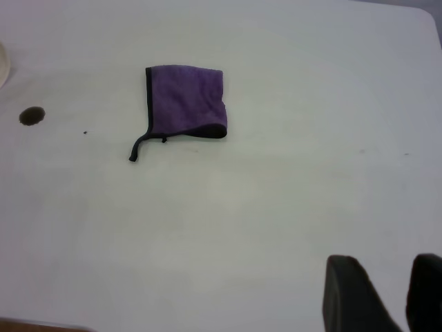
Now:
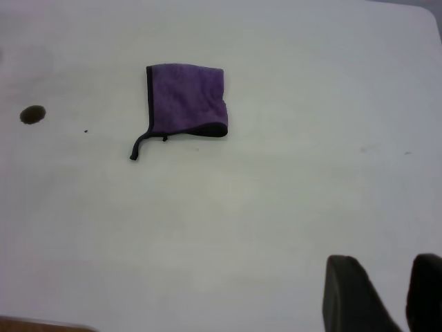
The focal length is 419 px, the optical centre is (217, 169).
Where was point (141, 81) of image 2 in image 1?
[141, 83]
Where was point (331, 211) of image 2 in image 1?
[331, 212]
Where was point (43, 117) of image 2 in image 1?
[42, 119]
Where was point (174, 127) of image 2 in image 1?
[173, 129]
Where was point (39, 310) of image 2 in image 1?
[38, 312]
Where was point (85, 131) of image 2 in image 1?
[85, 133]
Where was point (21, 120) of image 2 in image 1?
[20, 121]
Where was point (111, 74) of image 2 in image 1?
[110, 75]
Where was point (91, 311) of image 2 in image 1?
[90, 313]
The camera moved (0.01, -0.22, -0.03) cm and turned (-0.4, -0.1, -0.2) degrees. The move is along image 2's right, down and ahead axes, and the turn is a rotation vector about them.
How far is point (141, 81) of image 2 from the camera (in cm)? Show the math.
In image 1: (141, 83)
Lens distortion: small
With the camera's turn undone = (141, 83) rotated by (0.4, 0.1, 0.2) degrees = (142, 80)
Shift in x = 142 - 141 = 1 px, too small to triangulate
Depth ≈ 60.9 cm
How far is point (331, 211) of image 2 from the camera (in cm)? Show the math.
In image 1: (331, 212)
Lens distortion: small
With the camera's turn undone = (331, 212) rotated by (0.4, 0.1, 0.2) degrees = (332, 209)
Shift in y = 209 - 211 = -2 px, too small to triangulate
Depth ≈ 51.7 cm
